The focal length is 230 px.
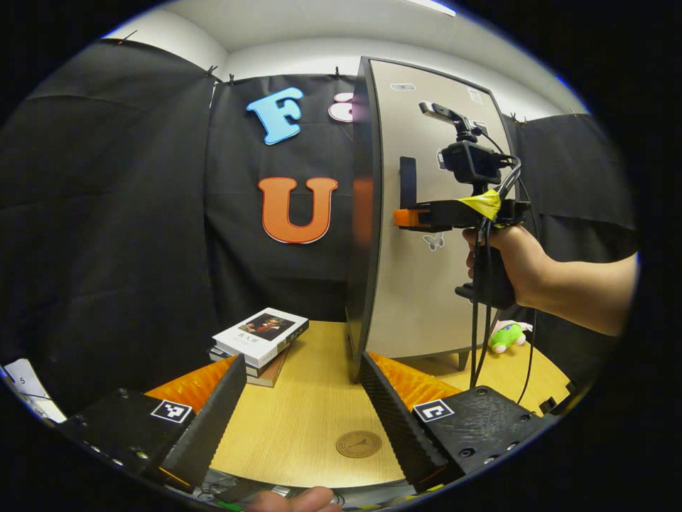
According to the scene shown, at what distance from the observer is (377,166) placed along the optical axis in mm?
384

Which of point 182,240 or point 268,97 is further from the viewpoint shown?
point 268,97

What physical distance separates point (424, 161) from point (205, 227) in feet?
2.692

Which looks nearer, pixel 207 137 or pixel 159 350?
pixel 159 350

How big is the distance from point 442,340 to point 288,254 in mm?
631

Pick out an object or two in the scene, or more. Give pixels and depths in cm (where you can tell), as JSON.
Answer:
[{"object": "wooden counter", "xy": [310, 398], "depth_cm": 44.8}, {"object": "round brown coaster", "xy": [359, 444]}]

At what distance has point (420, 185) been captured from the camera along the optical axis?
39.4 centimetres

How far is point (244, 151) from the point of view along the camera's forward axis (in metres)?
0.781

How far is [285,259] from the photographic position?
33.51 inches

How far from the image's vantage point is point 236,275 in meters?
0.866

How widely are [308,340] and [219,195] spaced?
70.8cm

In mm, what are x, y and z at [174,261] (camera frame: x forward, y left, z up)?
(632, 571, -20)

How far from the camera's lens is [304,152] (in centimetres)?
81.6

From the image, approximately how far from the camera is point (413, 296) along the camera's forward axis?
446 mm

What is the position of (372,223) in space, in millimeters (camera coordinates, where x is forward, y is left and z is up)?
(409, -59, 66)

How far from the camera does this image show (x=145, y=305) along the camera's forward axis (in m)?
0.514

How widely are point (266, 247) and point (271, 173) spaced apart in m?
0.337

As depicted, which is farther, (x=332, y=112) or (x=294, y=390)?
(x=332, y=112)
